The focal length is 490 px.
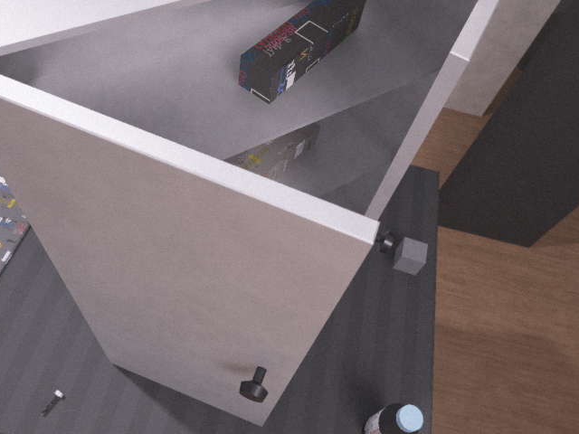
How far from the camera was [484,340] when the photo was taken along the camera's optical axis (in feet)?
6.044

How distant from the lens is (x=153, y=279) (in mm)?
383

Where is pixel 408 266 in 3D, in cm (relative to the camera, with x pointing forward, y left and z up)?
(84.7, -20.5, -8.5)

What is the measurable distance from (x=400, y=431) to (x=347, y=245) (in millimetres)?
457

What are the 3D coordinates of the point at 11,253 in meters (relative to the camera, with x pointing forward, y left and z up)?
(0.776, 0.437, -0.058)

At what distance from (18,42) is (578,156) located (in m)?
1.738

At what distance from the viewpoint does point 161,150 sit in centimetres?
24.9

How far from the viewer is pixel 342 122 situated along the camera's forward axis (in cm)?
77.5

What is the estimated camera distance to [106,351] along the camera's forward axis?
65.8 centimetres

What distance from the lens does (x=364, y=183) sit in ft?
2.792

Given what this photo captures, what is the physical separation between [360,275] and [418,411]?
28.1 centimetres

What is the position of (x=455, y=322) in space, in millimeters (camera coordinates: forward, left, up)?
(1864, -628, -399)

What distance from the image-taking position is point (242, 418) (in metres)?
0.694

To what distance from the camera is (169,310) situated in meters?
0.429

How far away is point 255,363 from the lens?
463mm
